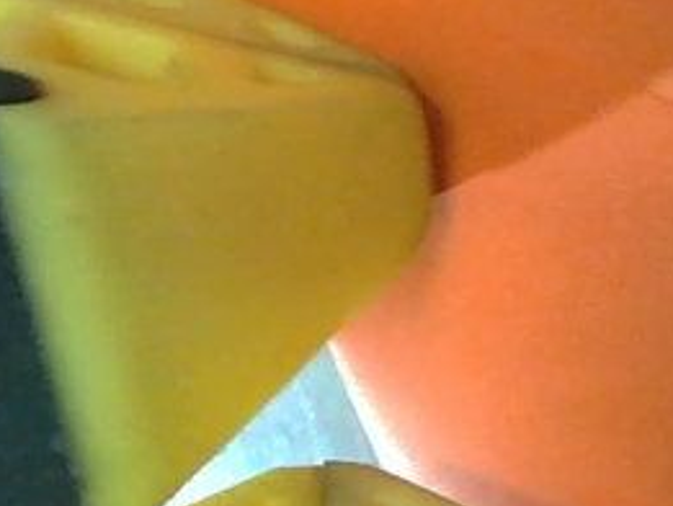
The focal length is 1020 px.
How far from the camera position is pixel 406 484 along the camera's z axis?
0.087 meters

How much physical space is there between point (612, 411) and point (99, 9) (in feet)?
0.187

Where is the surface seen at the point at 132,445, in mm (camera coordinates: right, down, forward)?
(-15, 14, 74)

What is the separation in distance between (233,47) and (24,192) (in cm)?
2.6

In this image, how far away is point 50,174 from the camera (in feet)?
0.209

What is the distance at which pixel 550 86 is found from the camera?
83mm

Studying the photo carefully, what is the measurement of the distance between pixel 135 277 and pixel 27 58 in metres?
0.018

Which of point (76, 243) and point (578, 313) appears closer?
point (76, 243)

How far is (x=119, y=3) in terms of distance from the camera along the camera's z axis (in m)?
0.090

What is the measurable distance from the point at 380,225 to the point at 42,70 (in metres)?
0.032

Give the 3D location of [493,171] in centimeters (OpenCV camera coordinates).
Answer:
(1.4, -0.7, 9.0)

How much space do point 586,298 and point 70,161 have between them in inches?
1.84

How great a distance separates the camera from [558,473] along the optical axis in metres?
0.099

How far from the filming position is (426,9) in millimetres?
87

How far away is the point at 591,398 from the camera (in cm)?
9.3

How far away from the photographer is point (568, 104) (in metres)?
0.082

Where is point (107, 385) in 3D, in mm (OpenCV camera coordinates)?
(-16, 9, 71)

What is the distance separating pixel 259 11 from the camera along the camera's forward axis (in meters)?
0.096
